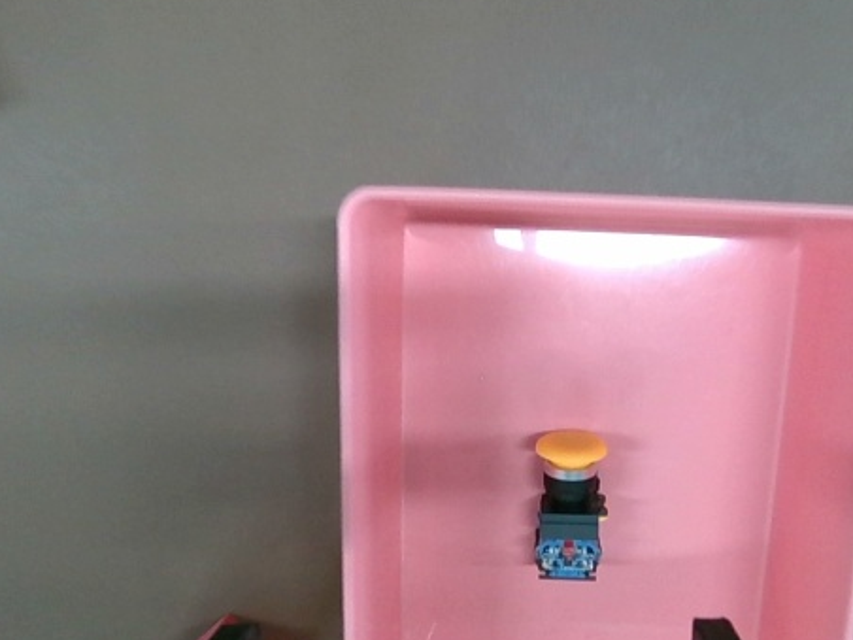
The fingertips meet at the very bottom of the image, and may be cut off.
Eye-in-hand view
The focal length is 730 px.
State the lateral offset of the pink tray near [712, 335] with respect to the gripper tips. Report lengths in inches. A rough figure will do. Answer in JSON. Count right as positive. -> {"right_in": 5}
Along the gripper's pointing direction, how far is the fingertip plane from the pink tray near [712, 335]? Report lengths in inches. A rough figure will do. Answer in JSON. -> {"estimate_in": 10}
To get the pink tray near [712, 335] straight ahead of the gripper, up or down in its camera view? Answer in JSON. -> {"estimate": "up"}
